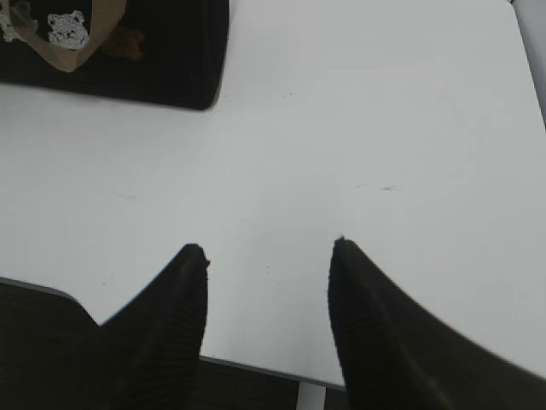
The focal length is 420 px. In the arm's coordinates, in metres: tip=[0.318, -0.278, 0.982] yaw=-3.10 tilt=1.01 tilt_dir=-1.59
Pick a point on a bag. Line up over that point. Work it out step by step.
Bag: pixel (162, 52)
Where the gripper would land: (235, 392)
Error right in the picture ≈ -0.076 m
Error up in the picture ≈ 0.262 m
Picture right, in the arm's axes = (cos(yaw), sin(yaw)) = (cos(-3.10), sin(-3.10)) = (-0.999, -0.042)
Picture up, in the arm's axes = (-sin(yaw), cos(yaw)) = (0.042, -0.999)
Move = error right × picture right + error up × picture up = -0.076 × (-0.999, -0.042) + 0.262 × (0.042, -0.999) = (0.087, -0.259) m
Target = tip + move = (0.318, -0.278) + (0.087, -0.259) = (0.405, -0.537) m
Length of the move = √(0.087² + (-0.259)²) = 0.273 m
Already lined up (within 0.02 m)? 0.273 ≥ 0.02, so no
